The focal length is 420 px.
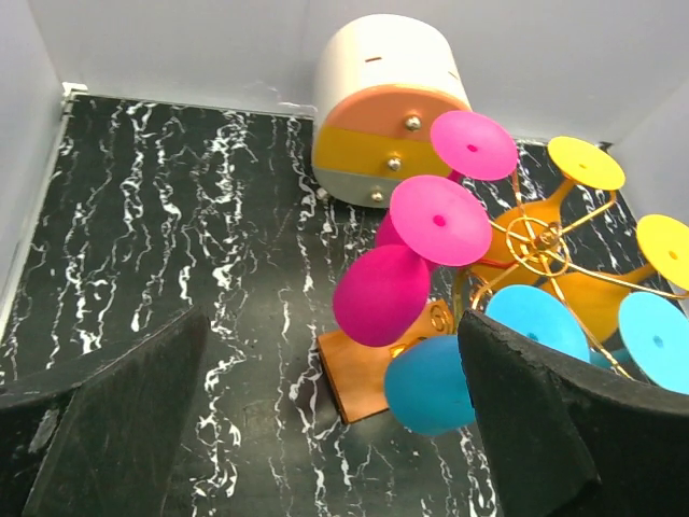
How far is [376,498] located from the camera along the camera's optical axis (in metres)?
0.508

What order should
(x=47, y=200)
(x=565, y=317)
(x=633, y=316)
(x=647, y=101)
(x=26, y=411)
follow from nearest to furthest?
1. (x=26, y=411)
2. (x=565, y=317)
3. (x=633, y=316)
4. (x=47, y=200)
5. (x=647, y=101)

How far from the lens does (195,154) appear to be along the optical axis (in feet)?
2.321

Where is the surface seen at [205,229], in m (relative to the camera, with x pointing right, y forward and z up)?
(-0.200, 0.639, 0.047)

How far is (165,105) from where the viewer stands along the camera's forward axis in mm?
748

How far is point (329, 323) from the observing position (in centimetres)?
60.9

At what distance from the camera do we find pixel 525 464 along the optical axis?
0.312 ft

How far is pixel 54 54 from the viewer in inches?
26.70

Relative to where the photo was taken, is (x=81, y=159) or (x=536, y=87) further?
(x=536, y=87)

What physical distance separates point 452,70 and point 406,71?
3.55 inches

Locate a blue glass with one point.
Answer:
(431, 381)

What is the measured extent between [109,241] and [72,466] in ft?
1.944

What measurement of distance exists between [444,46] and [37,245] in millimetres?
636

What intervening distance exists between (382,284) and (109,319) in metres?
0.388

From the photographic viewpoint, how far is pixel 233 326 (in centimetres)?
57.4

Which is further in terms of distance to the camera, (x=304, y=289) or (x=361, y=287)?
(x=304, y=289)

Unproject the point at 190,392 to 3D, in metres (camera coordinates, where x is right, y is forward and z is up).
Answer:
(-0.047, 0.134, -0.042)

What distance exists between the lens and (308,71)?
0.758 m
